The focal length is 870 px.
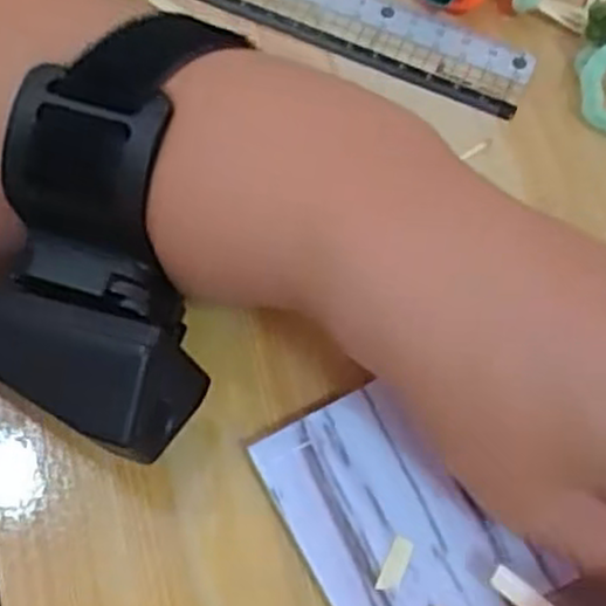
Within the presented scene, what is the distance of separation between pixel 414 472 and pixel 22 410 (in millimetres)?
112

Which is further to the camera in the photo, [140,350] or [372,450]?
[372,450]

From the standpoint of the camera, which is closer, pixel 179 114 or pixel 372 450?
pixel 179 114

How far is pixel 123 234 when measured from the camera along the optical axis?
213 millimetres

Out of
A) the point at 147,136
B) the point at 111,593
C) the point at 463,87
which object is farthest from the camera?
the point at 463,87

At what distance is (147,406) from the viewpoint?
20.9cm

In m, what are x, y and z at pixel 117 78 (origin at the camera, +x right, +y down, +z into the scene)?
(-0.043, -0.051, 0.208)

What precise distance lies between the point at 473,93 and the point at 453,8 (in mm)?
32

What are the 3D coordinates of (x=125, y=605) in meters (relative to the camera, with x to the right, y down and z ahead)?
(-0.048, 0.081, 0.230)

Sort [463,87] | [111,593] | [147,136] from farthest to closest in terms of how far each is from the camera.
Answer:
[463,87]
[111,593]
[147,136]

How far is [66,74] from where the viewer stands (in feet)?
0.684

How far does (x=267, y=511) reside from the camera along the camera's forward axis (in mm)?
238

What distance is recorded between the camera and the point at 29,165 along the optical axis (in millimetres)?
207

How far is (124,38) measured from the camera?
0.708 ft

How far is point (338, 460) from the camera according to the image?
235 millimetres

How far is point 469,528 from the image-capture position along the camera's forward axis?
0.760ft

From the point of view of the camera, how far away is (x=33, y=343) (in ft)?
0.720

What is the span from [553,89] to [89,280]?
177 mm

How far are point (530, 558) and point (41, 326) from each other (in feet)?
0.464

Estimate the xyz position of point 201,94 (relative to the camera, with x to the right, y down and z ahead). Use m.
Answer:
(-0.023, -0.048, 0.206)
